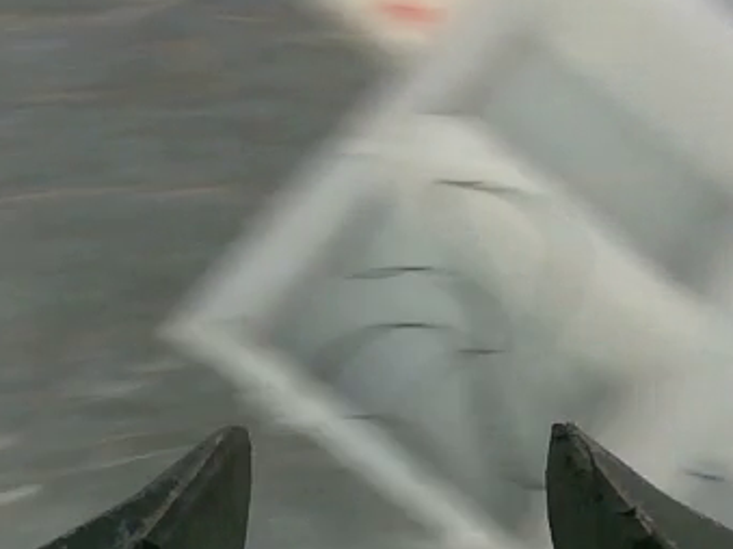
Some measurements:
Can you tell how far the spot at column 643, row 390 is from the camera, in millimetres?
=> Around 345 mm
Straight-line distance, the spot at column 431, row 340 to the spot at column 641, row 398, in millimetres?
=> Around 95 mm
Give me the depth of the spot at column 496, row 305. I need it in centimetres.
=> Around 38.7 cm
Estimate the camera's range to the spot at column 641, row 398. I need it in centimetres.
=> Around 34.4 cm
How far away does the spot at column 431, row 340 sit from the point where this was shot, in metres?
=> Around 0.381 m
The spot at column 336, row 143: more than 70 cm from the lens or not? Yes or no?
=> No
